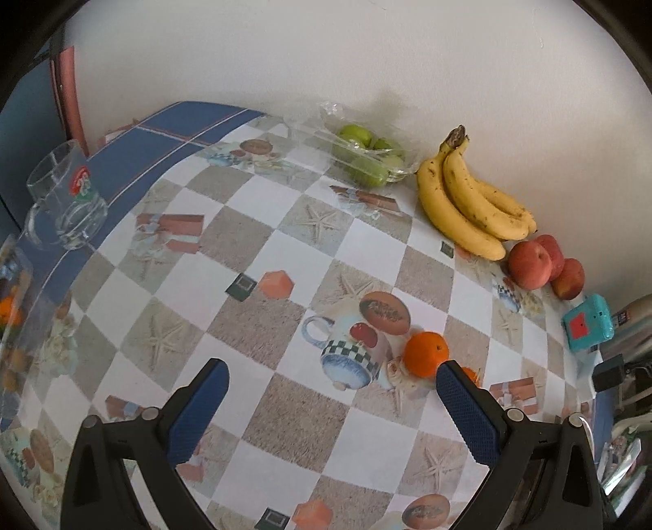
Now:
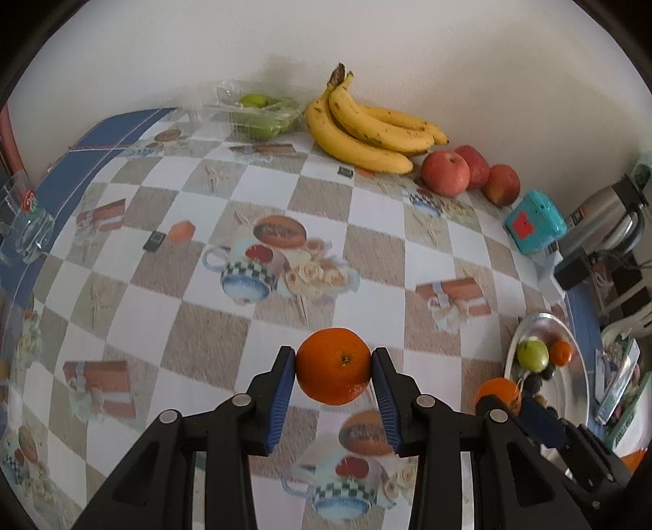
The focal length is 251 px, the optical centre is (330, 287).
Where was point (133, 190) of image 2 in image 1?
[215, 208]
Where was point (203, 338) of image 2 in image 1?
[296, 419]
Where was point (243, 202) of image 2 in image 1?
[349, 266]
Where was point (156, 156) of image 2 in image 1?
[245, 171]
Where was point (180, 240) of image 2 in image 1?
[275, 295]
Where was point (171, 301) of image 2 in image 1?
[261, 370]
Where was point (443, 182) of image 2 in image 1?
[528, 276]
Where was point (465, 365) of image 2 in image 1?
hidden
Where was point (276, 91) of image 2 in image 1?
[382, 130]
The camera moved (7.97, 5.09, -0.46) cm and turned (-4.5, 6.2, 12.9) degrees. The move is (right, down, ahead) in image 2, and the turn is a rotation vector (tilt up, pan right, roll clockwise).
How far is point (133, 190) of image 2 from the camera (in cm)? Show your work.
Same point in image 1: (215, 208)
Lens distortion: too large to triangulate
Depth ≈ 22.7 cm
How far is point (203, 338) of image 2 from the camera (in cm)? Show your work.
Same point in image 1: (296, 419)
Lens distortion: too large to triangulate
Depth ≈ 18.2 cm
